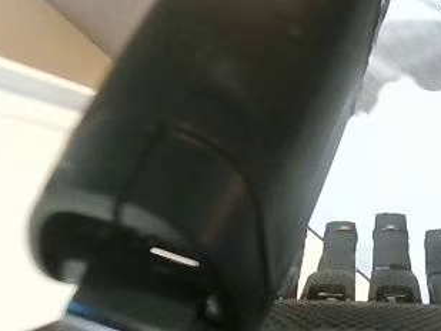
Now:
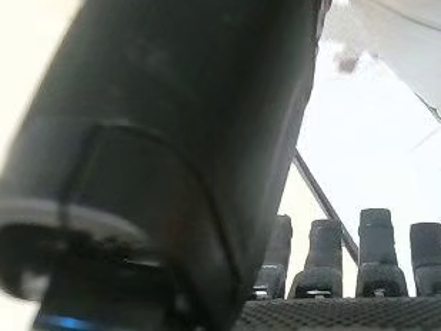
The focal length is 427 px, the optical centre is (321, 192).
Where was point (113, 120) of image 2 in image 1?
moved
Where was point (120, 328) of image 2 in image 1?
on the gripper
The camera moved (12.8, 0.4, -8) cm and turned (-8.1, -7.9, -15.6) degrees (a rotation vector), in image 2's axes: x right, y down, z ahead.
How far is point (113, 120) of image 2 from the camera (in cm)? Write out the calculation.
Match in image 1: it moved, so can't triangulate
Estimated depth ≈ 5.2 cm
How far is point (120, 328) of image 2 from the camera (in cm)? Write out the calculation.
Match in image 1: it moves with the camera, so can't triangulate
Estimated depth ≈ 5.5 cm
